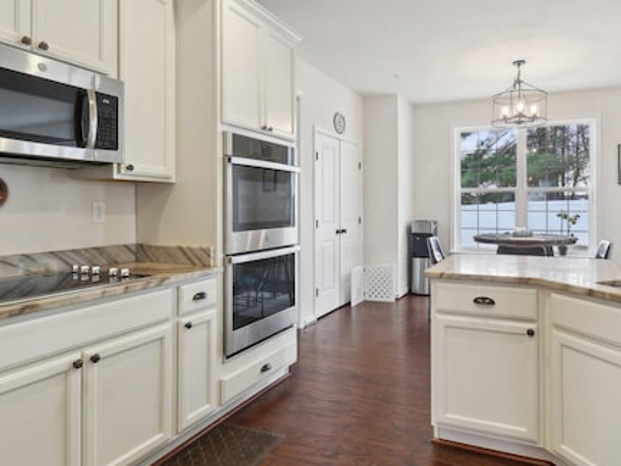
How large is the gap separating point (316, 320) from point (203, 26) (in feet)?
10.0

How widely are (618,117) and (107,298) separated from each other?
19.0 ft

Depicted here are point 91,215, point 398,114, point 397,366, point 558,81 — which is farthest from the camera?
point 398,114

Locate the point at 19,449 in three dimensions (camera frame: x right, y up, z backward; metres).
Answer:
(-0.96, -0.72, -1.63)

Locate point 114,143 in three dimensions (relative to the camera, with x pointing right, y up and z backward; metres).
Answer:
(-0.93, 0.44, -2.22)

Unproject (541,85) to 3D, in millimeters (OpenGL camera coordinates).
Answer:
(2812, 1795, -4835)

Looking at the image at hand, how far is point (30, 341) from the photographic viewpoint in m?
1.64

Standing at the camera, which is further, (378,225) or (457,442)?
(378,225)

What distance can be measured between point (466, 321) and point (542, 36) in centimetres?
287

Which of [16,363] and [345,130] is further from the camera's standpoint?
[345,130]

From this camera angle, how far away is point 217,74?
2433 millimetres

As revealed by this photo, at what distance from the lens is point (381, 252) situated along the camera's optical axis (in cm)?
562

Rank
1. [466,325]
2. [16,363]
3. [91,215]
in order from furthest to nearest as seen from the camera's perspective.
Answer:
[91,215], [466,325], [16,363]

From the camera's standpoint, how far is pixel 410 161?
6007mm

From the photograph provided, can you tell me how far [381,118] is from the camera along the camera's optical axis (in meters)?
5.60

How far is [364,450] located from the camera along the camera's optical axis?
219cm

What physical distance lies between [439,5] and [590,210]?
145 inches

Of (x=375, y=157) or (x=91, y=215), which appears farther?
(x=375, y=157)

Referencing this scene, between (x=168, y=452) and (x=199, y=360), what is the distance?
44cm

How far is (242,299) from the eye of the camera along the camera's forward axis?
8.53 ft

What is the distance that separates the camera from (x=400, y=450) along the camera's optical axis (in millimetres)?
2163

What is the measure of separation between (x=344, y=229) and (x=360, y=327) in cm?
131

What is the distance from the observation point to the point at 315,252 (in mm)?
4577
